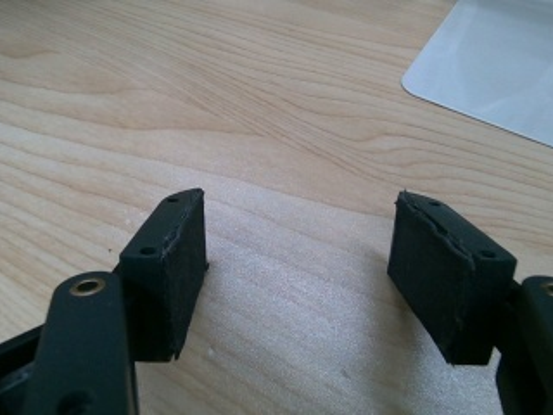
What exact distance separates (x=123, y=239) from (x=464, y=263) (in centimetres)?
8.9

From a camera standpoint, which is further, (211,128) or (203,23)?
(203,23)

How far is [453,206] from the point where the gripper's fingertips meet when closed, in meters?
0.051

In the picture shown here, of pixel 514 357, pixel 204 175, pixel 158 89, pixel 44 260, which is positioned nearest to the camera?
pixel 514 357

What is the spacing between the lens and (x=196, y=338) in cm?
9.4

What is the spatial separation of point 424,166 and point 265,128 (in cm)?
5.8

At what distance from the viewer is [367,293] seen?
0.103 m

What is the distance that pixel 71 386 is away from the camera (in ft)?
0.150

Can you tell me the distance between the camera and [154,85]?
0.153 m

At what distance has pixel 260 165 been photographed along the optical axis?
0.423 feet

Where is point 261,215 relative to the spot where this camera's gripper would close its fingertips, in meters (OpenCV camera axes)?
(-0.011, -0.004, 0.004)

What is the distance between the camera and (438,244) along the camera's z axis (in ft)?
0.242

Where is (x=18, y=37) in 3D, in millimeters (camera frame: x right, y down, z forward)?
(-121, -80, 173)

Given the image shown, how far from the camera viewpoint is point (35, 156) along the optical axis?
0.128 m

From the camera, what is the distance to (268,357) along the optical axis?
0.301 ft

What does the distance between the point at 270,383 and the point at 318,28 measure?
0.529 feet

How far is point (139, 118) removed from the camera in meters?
0.141

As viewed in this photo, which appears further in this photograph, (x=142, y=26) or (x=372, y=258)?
(x=142, y=26)

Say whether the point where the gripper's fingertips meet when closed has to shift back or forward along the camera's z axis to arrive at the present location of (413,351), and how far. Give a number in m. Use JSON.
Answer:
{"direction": "back", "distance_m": 0.019}

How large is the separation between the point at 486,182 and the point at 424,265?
0.066m

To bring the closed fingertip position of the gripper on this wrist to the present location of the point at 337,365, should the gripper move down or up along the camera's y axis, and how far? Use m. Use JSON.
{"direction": "down", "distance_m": 0.032}

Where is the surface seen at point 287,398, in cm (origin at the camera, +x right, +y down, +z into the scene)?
(0.3, 4.4, 8.7)

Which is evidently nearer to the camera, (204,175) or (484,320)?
(484,320)

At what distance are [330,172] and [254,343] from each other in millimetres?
62

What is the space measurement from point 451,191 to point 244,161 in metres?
0.070

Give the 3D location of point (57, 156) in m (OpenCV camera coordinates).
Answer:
(-0.076, -0.018, 0.129)

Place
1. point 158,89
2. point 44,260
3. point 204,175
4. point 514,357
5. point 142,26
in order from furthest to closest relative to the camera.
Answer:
1. point 142,26
2. point 158,89
3. point 204,175
4. point 44,260
5. point 514,357
